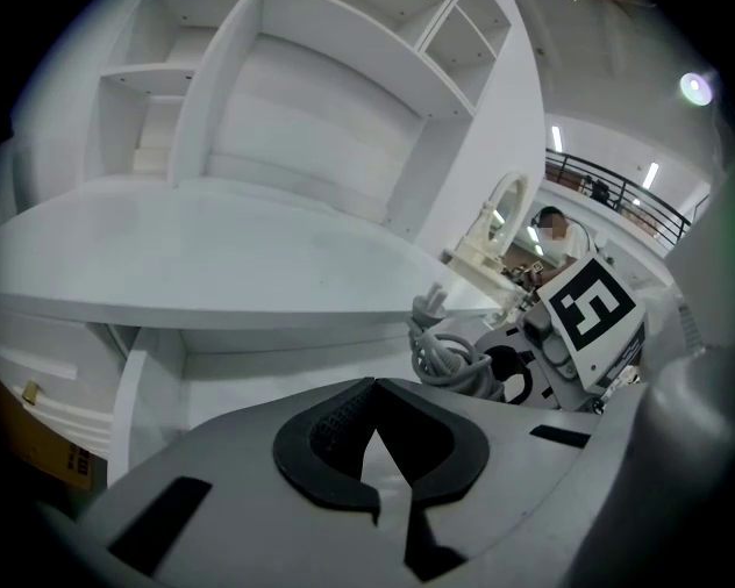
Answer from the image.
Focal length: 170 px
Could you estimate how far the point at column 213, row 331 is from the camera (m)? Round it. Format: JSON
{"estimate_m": 0.14}
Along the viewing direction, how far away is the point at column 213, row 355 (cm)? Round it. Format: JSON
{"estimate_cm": 16}
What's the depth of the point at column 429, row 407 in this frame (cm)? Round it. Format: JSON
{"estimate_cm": 7}
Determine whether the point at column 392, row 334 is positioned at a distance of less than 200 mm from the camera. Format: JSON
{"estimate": false}
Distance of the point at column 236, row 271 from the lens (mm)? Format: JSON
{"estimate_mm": 109}
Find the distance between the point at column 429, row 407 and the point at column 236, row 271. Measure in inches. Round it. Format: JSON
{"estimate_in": 6}
